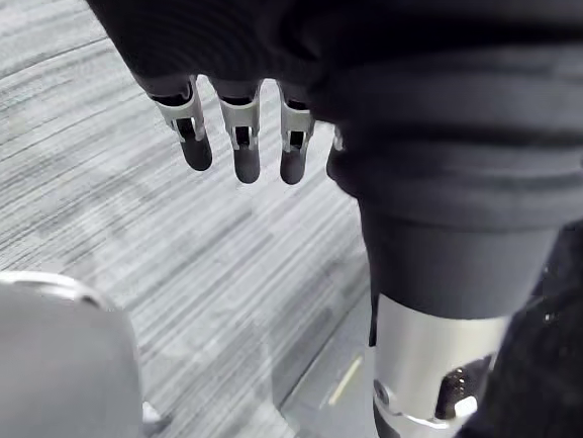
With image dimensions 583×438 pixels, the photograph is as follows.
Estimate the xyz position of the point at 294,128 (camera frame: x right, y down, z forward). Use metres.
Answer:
(0.002, -0.046, 0.157)

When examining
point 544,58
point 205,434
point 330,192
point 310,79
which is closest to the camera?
point 544,58

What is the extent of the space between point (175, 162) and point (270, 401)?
19.87 inches

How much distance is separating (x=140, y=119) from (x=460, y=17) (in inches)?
26.42

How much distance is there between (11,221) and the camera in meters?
0.49

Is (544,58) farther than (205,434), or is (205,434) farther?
(205,434)

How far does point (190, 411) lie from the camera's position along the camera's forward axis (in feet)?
1.75

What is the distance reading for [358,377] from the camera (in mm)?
557

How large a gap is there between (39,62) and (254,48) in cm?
68.8

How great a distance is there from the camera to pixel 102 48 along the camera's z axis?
605 millimetres

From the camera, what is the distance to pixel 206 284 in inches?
23.31

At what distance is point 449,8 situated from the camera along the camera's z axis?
0.04 meters

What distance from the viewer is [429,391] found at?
6.7 centimetres

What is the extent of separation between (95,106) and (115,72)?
84mm

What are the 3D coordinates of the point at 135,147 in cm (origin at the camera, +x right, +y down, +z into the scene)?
(-29.3, -13.5, 59.4)

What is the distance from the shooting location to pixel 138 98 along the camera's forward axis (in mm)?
616

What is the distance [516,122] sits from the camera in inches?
1.55

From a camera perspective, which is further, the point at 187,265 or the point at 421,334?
the point at 187,265

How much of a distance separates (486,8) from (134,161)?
0.64m

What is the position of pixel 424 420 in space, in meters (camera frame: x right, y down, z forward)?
(0.032, 0.048, 0.070)

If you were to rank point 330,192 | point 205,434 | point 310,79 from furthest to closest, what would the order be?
1. point 330,192
2. point 205,434
3. point 310,79

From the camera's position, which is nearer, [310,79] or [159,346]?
[310,79]

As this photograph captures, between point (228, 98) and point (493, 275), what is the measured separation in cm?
12.3
